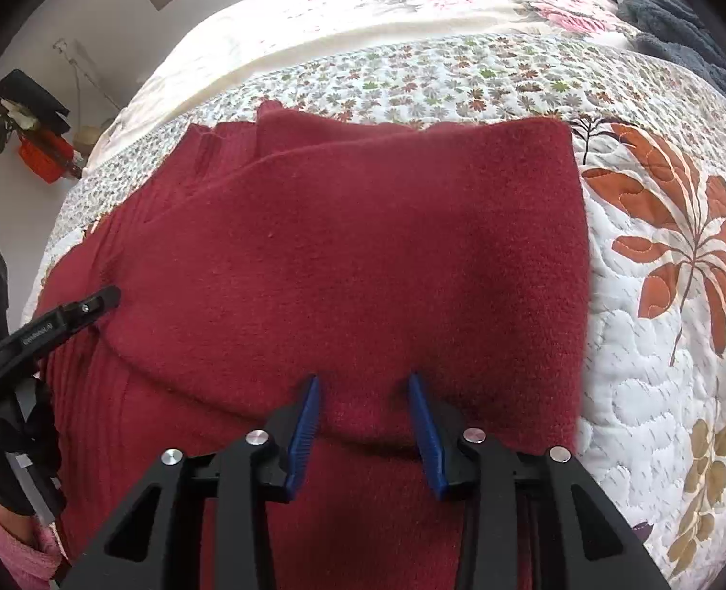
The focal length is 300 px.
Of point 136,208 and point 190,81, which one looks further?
point 190,81

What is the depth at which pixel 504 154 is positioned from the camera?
0.113 meters

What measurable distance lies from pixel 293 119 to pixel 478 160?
0.379ft

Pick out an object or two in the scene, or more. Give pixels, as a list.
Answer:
- white floral quilted bedspread (651,387)
- quilt (651,410)

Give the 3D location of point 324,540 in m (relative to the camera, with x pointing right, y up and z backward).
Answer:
(-0.016, -0.101, -0.089)

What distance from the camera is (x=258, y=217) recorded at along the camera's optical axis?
0.484 ft

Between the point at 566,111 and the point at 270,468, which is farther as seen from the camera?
the point at 566,111

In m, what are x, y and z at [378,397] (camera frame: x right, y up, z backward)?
(0.006, -0.039, -0.108)

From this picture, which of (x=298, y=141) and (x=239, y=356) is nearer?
(x=239, y=356)

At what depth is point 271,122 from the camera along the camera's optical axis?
6.37 inches

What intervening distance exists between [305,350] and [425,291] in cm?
5.5

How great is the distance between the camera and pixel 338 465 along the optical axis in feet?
0.332

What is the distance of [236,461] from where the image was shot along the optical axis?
0.063m

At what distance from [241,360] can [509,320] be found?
11.5cm

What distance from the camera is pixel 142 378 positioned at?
0.142 m

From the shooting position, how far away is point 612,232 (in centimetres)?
10.1

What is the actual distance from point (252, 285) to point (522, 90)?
22.1cm

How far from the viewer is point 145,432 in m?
0.128
